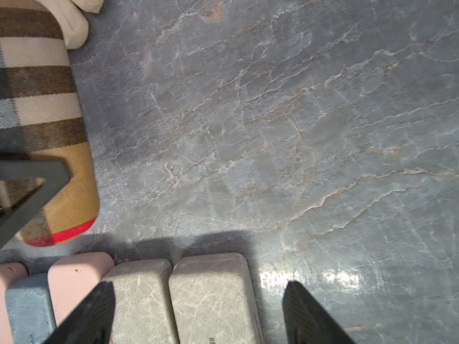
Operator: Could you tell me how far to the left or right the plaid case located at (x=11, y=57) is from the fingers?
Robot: 109 mm to the left
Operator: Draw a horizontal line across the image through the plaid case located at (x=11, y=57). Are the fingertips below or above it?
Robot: below
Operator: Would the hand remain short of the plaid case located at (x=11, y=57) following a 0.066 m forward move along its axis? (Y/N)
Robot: Y
